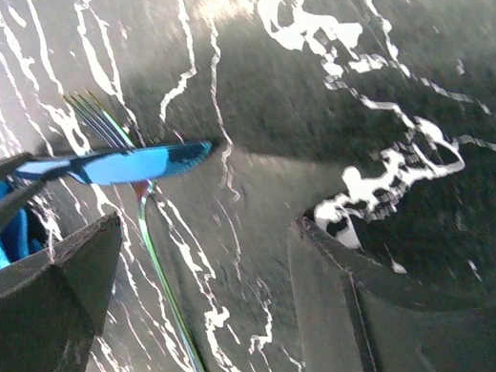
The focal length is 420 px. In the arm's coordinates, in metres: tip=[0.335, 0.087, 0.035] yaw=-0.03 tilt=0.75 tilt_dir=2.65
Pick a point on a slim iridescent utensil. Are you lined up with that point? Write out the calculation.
Slim iridescent utensil: pixel (89, 108)
Spot straight below the gripper: (240, 194)
Gap right in the image: about -0.094 m
Gap up in the image: about 0.011 m
Image right, in the arm's axes = (cos(yaw), sin(yaw)) = (cos(-0.03), sin(-0.03)) = (1.000, -0.030)
Image up, in the arm's axes = (-sin(yaw), cos(yaw)) = (0.030, 1.000)
Move = gap right * image right + gap up * image up = -0.094 * (1.000, -0.030) + 0.011 * (0.030, 1.000) = (-0.094, 0.014) m
Goal = tip + move = (0.335, 0.087) + (-0.094, 0.014) = (0.241, 0.101) m
Distance to move = sqrt((-0.094)^2 + 0.014^2) = 0.095 m
Lined up (within 0.02 m)? 0.095 >= 0.02, so no
